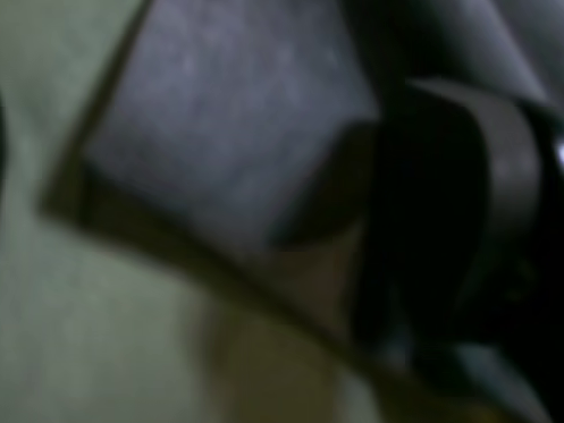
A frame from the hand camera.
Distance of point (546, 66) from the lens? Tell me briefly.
The range from the camera to point (546, 66) is 12.6 cm.
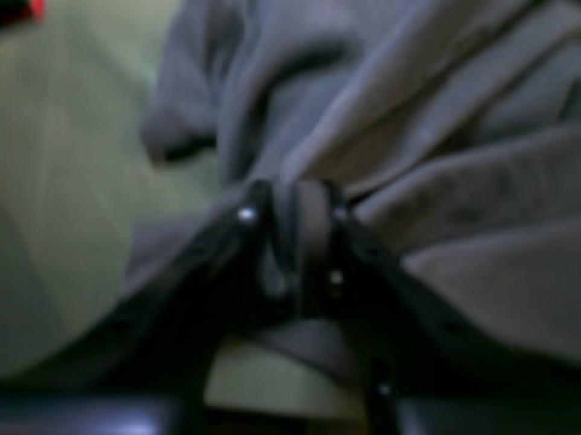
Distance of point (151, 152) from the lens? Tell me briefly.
The range from the camera to point (151, 152) is 25.8 cm.
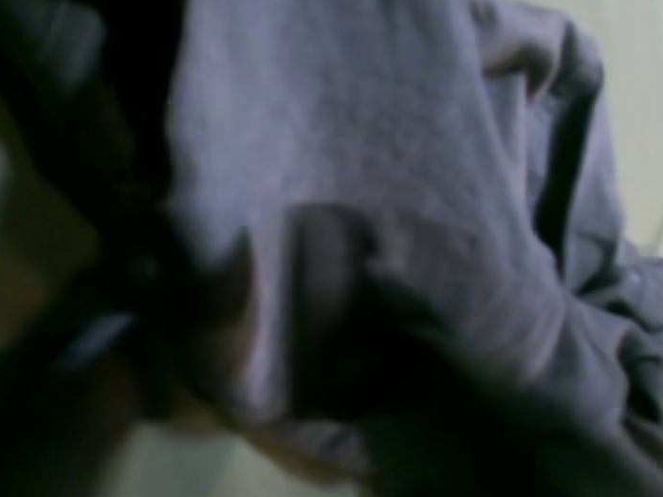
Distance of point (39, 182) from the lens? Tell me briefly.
The range from the camera to point (39, 182) is 10.1 cm.
